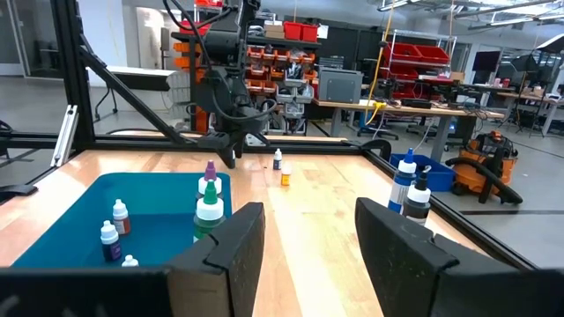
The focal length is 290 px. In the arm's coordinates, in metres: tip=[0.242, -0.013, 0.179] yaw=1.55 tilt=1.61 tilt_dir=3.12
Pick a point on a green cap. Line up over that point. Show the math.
Green cap: pixel (210, 195)
Spot straight below the gripper: below the picture
Offset right in the picture ≈ -0.081 m
Offset up in the picture ≈ 0.171 m
Picture right, in the arm's axes = (cos(yaw), sin(yaw)) = (cos(1.55), sin(1.55)) = (0.021, 1.000)
Picture up, in the arm's axes = (-sin(yaw), cos(yaw)) = (-1.000, 0.021)
Move = offset right * picture right + offset up * picture up = -0.081 * (0.021, 1.000) + 0.171 * (-1.000, 0.021) = (-0.173, -0.077) m
New position = tip + move = (0.242, -0.013) + (-0.173, -0.077) = (0.069, -0.090) m
Length of the move = sqrt((-0.173)^2 + (-0.077)^2) = 0.189 m
Lined up before the move (within 0.02 m)? 0.189 >= 0.02, so no
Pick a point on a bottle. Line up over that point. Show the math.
Bottle: pixel (110, 237)
Spot straight below the gripper: below the picture
Offset right in the picture ≈ -0.202 m
Offset up in the picture ≈ 0.187 m
Picture right, in the arm's axes = (cos(yaw), sin(yaw)) = (cos(1.55), sin(1.55)) = (0.021, 1.000)
Picture up, in the arm's axes = (-sin(yaw), cos(yaw)) = (-1.000, 0.021)
Move = offset right * picture right + offset up * picture up = -0.202 * (0.021, 1.000) + 0.187 * (-1.000, 0.021) = (-0.191, -0.198) m
New position = tip + move = (0.242, -0.013) + (-0.191, -0.198) = (0.051, -0.211) m
Length of the move = sqrt((-0.191)^2 + (-0.198)^2) = 0.275 m
Lined up before the move (within 0.02 m)? 0.275 >= 0.02, so no
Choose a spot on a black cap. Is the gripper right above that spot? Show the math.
Black cap: pixel (421, 180)
Spot straight below the gripper: below the picture
Offset right in the picture ≈ 0.183 m
Offset up in the picture ≈ 0.259 m
Picture right, in the arm's axes = (cos(yaw), sin(yaw)) = (cos(1.55), sin(1.55)) = (0.021, 1.000)
Picture up, in the arm's axes = (-sin(yaw), cos(yaw)) = (-1.000, 0.021)
Move = offset right * picture right + offset up * picture up = 0.183 * (0.021, 1.000) + 0.259 * (-1.000, 0.021) = (-0.255, 0.188) m
New position = tip + move = (0.242, -0.013) + (-0.255, 0.188) = (-0.013, 0.175) m
Length of the move = sqrt((-0.255)^2 + 0.188^2) = 0.317 m
Lined up (within 0.02 m)? 0.317 >= 0.02, so no
